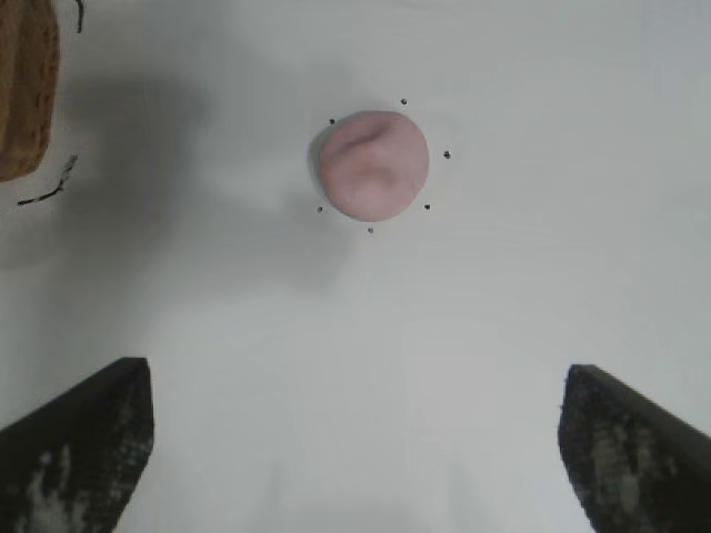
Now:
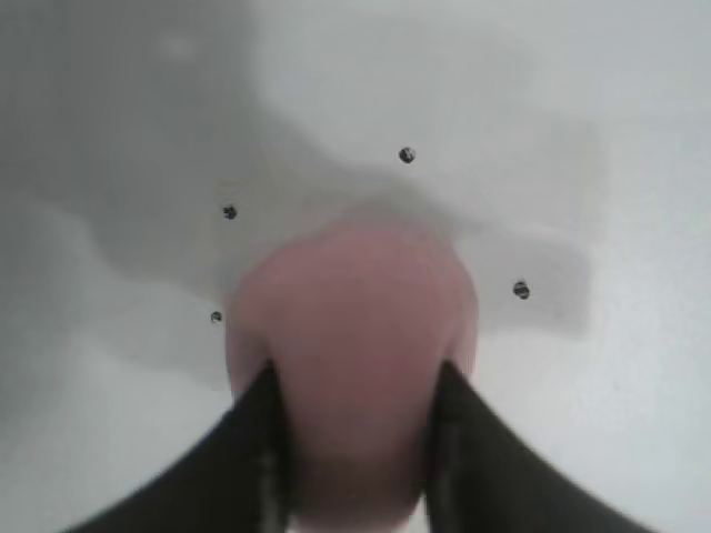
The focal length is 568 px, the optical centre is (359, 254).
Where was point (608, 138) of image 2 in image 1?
[471, 98]
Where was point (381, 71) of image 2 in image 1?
[387, 72]
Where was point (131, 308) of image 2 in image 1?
[278, 158]
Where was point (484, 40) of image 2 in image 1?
[426, 63]
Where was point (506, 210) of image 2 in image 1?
[433, 123]
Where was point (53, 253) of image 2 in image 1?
[250, 134]
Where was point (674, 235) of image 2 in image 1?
[498, 135]
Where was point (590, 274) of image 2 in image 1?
[467, 149]
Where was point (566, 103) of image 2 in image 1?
[455, 86]
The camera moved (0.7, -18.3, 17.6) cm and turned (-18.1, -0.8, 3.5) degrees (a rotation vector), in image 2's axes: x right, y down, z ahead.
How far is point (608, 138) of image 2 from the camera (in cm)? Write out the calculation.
Same point in image 1: (471, 98)
Lens distortion: small
Without the rotation = (471, 98) rotated by (18.1, 0.8, -3.5) degrees = (480, -131)
Parallax in y = -131 − 138 = -269 px
Pixels from centre = -131 − 254 = -385 px
Depth = (focal length × move down − pixels from centre × move ahead) ÷ parallax = (568 × (-18.3) − (-385) × 17.6) ÷ (-269) = (-10394.4 − (-6776)) ÷ (-269) = -3618.4 ÷ (-269) = 13.5 cm
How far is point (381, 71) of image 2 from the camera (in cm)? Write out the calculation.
Same point in image 1: (387, 72)
Lens distortion: small
Without the rotation = (387, 72) rotated by (18.1, 0.8, -3.5) degrees = (381, -159)
Parallax in y = -159 − 71 = -230 px
Pixels from centre = -159 − 254 = -413 px
Depth = (focal length × move down − pixels from centre × move ahead) ÷ parallax = (568 × (-18.3) − (-413) × 17.6) ÷ (-230) = (-10394.4 − (-7268.8)) ÷ (-230) = -3125.6 ÷ (-230) = 13.6 cm
